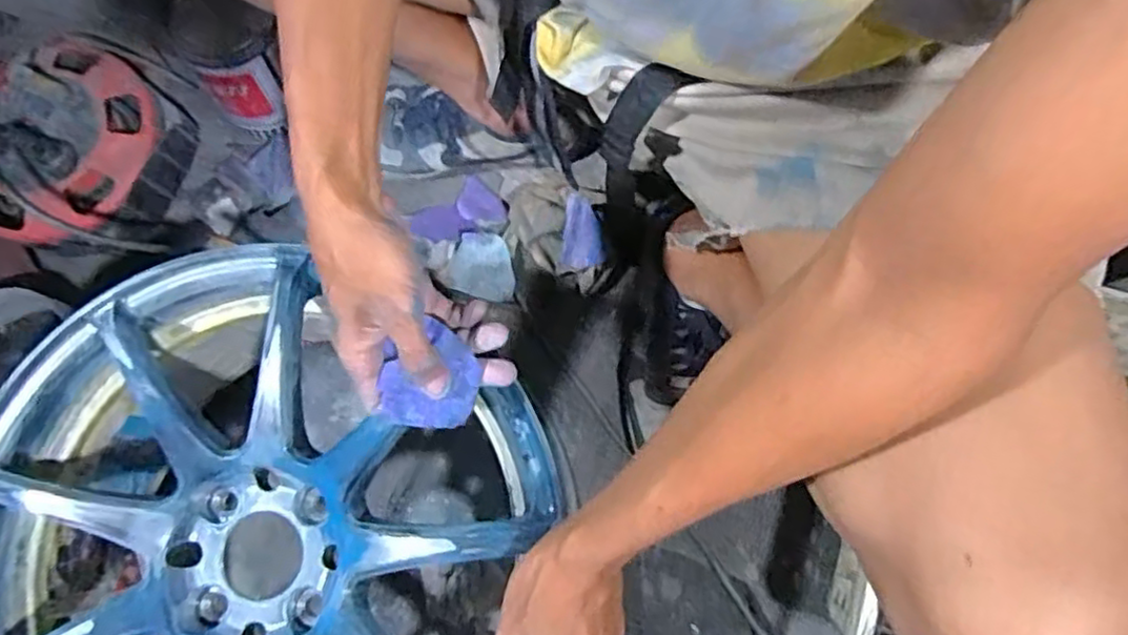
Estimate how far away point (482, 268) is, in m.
0.693
